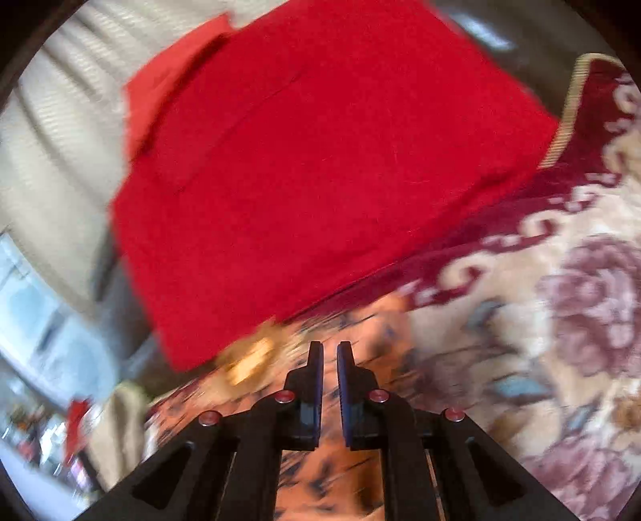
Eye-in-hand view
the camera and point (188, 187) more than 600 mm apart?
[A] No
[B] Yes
A
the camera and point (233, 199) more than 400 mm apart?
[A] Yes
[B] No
B
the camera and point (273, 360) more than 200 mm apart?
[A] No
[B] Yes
B
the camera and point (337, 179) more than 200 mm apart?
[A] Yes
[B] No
A
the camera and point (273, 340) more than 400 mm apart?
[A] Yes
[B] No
B
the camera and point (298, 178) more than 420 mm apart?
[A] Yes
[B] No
B
